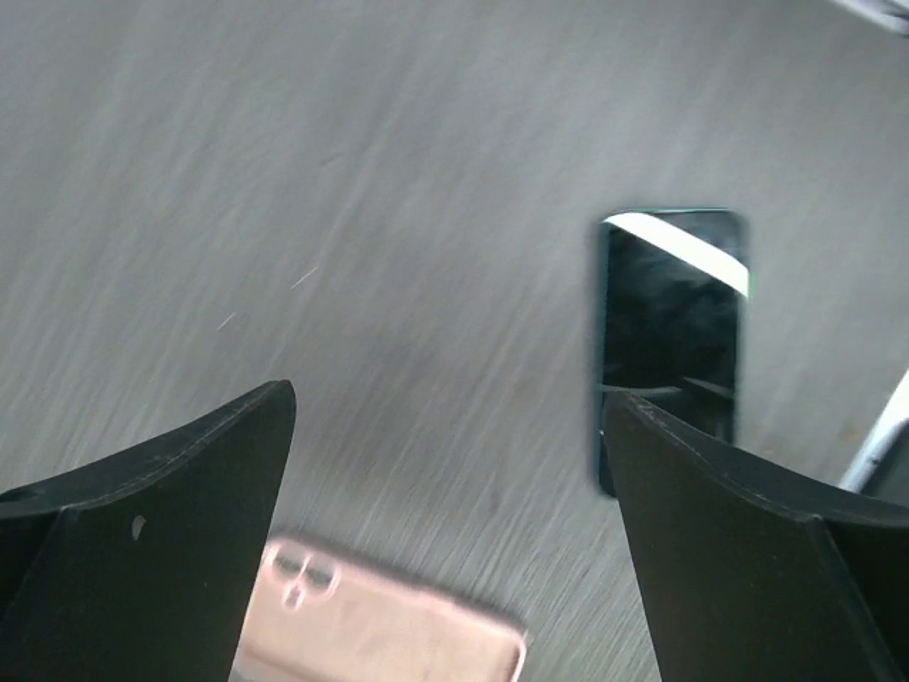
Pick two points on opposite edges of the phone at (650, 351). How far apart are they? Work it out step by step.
Real size ≈ 6.8 cm
Endpoints: (599, 350), (737, 354)
Size in the image = √((737 − 599)² + (354 − 350)²) = 138 px
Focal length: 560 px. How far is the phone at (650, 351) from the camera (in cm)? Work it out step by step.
Distance = focal length × real size ÷ size in the image = 560 × 6.8 ÷ 138 = 27.6 cm
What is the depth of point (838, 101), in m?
0.267
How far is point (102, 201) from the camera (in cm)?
29.8
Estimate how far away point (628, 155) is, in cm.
27.5
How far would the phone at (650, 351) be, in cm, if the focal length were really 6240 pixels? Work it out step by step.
Distance = focal length × real size ÷ size in the image = 6240 × 6.8 ÷ 138 = 307.5 cm
